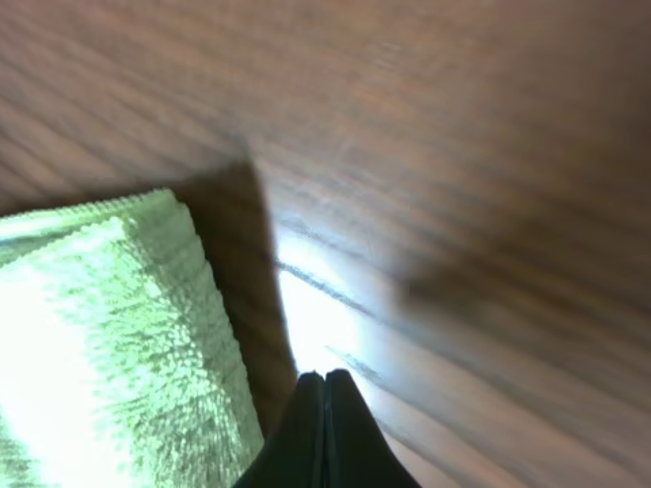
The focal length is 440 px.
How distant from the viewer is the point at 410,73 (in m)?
0.104

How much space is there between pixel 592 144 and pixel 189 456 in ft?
0.397

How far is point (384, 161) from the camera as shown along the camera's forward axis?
111 mm

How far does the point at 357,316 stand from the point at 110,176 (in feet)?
0.294

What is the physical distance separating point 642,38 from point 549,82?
0.059ft

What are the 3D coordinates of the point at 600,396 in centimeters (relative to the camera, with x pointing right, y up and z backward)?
(6.6, -3.7, -10.6)

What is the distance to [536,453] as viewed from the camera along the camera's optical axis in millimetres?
113

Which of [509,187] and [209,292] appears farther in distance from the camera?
[209,292]

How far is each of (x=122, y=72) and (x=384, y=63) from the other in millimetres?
79

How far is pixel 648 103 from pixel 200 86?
0.354 ft

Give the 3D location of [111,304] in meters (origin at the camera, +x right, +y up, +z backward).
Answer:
(-0.050, -0.014, -0.103)

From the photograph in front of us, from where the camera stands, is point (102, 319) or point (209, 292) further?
point (209, 292)

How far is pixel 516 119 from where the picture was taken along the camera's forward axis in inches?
3.91

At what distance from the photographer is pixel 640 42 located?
0.089 meters

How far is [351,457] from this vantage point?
59mm

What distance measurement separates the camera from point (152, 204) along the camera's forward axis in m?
0.112

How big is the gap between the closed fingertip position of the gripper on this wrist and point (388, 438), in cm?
4.3

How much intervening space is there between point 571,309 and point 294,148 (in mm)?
79

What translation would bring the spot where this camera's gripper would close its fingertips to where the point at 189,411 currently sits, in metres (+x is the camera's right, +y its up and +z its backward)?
(-0.033, -0.008, -0.016)

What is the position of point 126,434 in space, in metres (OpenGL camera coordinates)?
(-0.050, -0.048, -0.109)

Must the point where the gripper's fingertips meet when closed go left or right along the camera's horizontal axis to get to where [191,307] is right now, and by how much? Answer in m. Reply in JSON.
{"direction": "left", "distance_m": 0.032}

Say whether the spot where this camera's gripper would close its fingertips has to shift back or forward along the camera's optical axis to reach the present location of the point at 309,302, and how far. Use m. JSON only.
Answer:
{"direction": "forward", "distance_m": 0.030}

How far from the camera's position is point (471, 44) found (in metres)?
0.099

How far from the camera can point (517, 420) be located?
0.113 m
